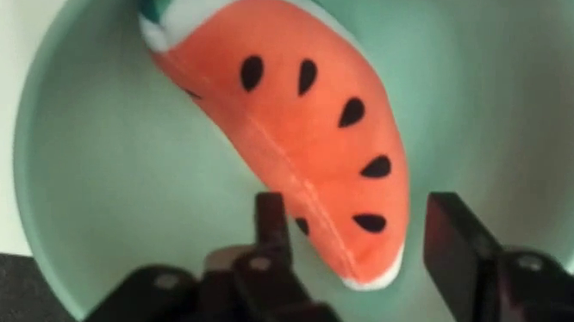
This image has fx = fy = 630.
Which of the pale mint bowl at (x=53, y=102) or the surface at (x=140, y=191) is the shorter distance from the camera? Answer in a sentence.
Between the pale mint bowl at (x=53, y=102) and the surface at (x=140, y=191), the one closer to the camera is the pale mint bowl at (x=53, y=102).
